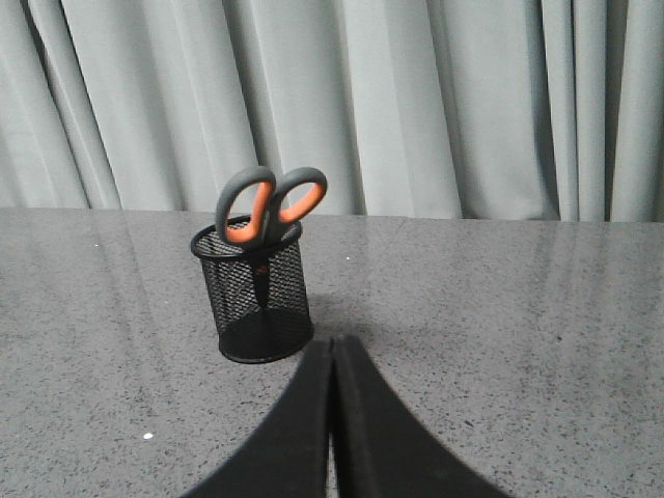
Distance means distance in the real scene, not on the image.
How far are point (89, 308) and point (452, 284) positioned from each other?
370 millimetres

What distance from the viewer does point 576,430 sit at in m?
0.305

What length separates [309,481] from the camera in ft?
0.206

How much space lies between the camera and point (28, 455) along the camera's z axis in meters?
0.335

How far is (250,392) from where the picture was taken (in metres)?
0.371

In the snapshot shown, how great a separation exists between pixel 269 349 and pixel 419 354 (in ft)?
0.385

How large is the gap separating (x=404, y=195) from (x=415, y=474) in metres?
0.626

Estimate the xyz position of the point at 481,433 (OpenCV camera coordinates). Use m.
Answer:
(0.089, 0.119, 0.311)

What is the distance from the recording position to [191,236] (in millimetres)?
700

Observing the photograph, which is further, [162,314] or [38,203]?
[38,203]

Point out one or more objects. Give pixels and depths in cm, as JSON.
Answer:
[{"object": "bucket", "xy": [256, 294], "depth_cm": 38.0}]

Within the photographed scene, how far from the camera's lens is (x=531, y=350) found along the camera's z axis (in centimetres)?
38.2

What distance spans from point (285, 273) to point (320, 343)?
282 millimetres

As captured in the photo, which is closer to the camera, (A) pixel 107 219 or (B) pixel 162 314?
(B) pixel 162 314

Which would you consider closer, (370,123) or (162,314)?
(162,314)

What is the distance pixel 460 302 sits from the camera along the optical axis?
1.504ft

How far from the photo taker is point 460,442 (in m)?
0.306

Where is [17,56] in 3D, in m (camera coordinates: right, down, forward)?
(-0.486, -0.277, 0.780)
